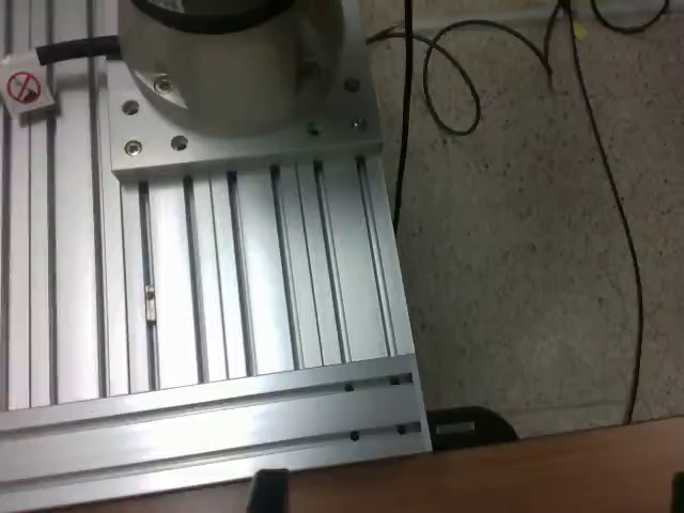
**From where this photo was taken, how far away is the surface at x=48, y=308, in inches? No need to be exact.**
Estimated at 17 in.

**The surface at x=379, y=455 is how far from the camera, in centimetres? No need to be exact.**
The camera is 40 cm from the surface at x=379, y=455.

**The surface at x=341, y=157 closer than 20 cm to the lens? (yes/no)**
no

